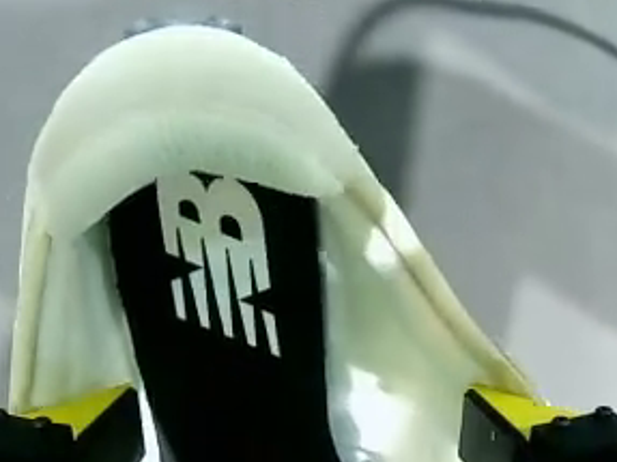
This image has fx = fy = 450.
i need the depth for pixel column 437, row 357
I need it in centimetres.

Looks like 10.8 centimetres.

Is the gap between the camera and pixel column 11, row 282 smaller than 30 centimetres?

Yes.

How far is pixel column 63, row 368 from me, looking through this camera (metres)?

It's roughly 0.091 metres from the lens.

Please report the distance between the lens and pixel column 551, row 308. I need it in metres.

Around 0.210 metres.

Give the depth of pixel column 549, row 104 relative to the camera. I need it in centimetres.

The depth is 20.4 centimetres.

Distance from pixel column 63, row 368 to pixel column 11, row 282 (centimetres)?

It comes to 9.0 centimetres.

